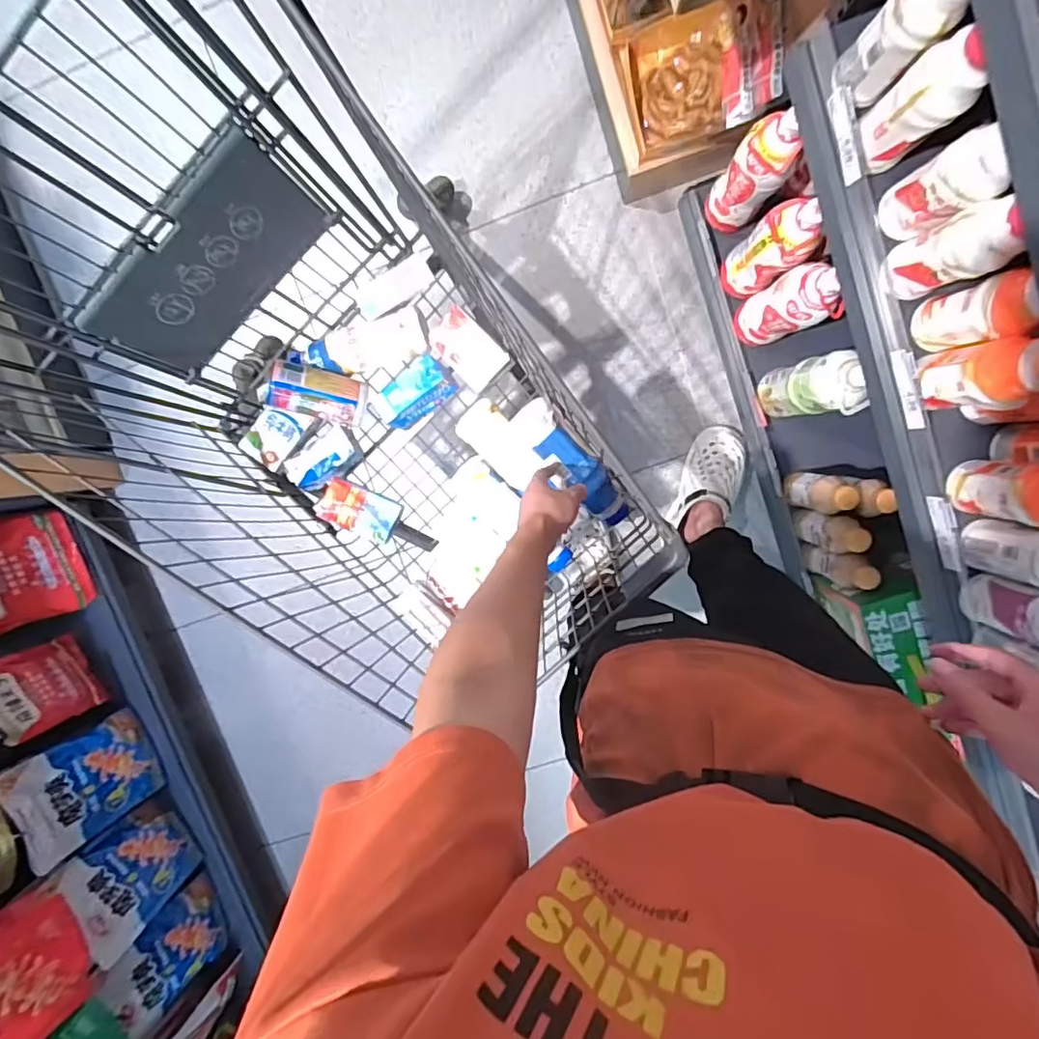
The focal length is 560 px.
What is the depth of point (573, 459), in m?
0.721
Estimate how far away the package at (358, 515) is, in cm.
83.6
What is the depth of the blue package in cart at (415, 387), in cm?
80.8
